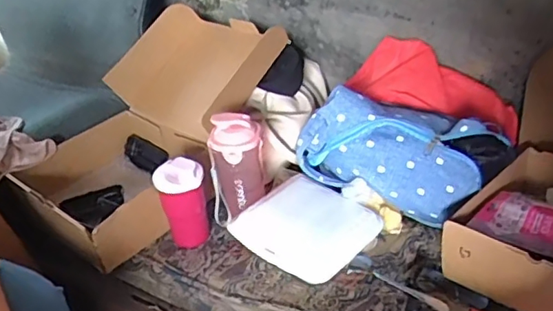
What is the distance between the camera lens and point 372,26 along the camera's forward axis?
1.015 meters

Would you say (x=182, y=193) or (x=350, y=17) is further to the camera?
(x=350, y=17)

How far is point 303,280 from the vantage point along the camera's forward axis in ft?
2.475

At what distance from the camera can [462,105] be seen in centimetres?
93.4

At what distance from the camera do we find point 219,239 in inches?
35.34

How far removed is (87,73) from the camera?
4.028 ft

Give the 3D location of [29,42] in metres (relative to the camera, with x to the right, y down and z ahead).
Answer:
(-0.565, -0.259, 1.281)

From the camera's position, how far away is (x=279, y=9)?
1108 mm

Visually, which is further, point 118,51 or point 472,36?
point 118,51

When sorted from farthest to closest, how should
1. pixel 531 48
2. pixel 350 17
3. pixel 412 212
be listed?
1. pixel 350 17
2. pixel 531 48
3. pixel 412 212

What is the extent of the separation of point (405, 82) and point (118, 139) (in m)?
0.561

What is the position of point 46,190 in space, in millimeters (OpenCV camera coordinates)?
(-399, 61, 967)

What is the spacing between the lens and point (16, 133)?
97.7 cm

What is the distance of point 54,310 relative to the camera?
0.765m

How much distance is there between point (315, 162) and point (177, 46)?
0.393m

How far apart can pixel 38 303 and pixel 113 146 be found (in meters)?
0.404

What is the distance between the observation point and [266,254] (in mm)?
765

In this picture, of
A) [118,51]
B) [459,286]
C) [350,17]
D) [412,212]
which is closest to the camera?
[459,286]

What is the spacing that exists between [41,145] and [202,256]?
1.183ft

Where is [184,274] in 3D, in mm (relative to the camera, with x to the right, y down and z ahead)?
(-140, 182, 834)

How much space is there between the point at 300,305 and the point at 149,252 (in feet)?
0.912

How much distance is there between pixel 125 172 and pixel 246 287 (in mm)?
381

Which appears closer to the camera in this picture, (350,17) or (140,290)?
(140,290)
